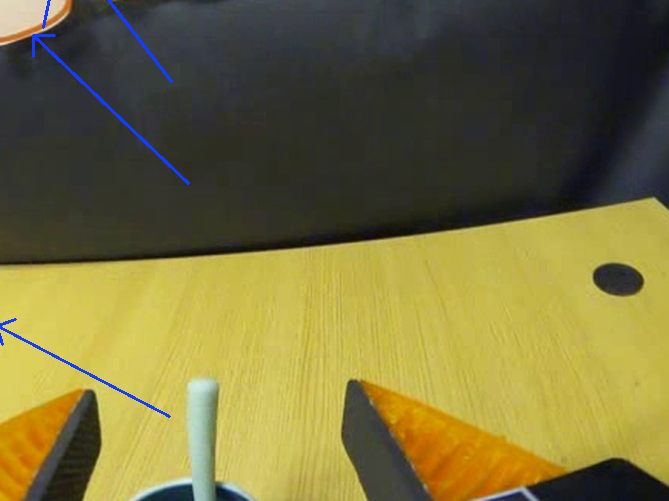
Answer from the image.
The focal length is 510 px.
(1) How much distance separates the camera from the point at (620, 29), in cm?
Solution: Estimated at 46.1 centimeters.
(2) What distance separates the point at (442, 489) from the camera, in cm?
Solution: Maybe 9.8 centimeters.
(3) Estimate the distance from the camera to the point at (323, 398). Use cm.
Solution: 37.5 centimeters.
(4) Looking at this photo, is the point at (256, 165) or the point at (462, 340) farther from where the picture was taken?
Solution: The point at (256, 165) lies farther out.
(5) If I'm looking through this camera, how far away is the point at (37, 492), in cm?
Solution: Maybe 8.2 centimeters.
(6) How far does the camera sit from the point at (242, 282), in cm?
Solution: 52.9 centimeters.
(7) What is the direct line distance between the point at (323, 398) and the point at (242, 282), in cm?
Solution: It's about 20.3 centimeters.
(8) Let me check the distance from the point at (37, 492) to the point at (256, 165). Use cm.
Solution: Roughly 48.0 centimeters in a straight line.
